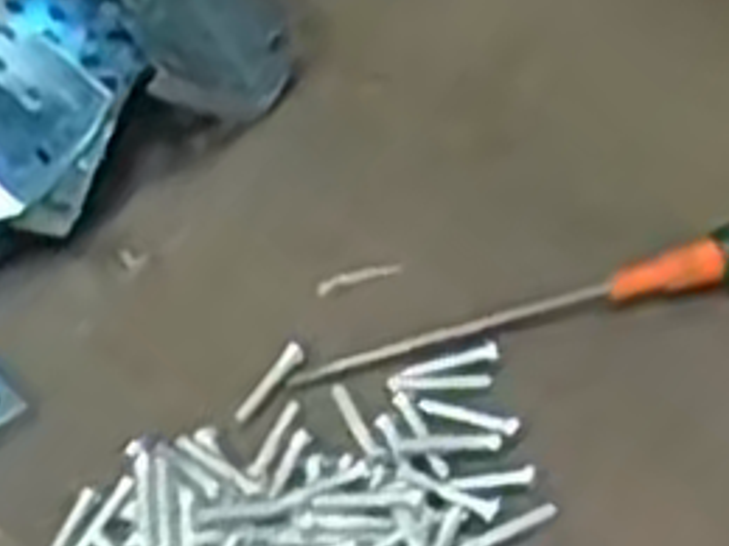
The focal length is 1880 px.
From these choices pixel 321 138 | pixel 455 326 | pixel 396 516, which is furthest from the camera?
pixel 321 138

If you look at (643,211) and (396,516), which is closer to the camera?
(396,516)

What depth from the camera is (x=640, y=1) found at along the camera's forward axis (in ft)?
1.619

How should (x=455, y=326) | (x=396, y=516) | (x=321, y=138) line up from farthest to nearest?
(x=321, y=138) > (x=455, y=326) > (x=396, y=516)

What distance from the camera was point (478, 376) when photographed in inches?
16.06

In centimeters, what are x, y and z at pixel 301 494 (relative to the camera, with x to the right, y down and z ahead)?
(-1.2, 4.4, 38.3)

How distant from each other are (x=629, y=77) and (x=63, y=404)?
16.8cm

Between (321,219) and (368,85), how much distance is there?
0.048 meters

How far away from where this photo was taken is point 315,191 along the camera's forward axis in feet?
1.478

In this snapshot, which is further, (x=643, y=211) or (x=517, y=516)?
(x=643, y=211)

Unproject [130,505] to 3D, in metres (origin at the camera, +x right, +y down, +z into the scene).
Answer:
(-0.046, 0.046, 0.383)

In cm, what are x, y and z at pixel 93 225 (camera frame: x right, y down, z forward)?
(-6.2, -1.1, 44.0)

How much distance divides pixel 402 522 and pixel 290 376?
0.046 m

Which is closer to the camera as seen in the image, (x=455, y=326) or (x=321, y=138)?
(x=455, y=326)

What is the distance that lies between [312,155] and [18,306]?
81 mm

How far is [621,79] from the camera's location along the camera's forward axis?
476mm

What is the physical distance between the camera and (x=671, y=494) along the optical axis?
388 millimetres

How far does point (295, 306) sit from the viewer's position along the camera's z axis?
16.75 inches

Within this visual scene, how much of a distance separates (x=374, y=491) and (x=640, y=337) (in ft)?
0.236

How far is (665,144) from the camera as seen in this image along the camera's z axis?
46.4cm

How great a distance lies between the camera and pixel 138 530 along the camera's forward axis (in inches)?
14.90

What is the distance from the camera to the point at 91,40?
1.504ft

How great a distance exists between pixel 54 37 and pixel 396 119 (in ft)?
0.278
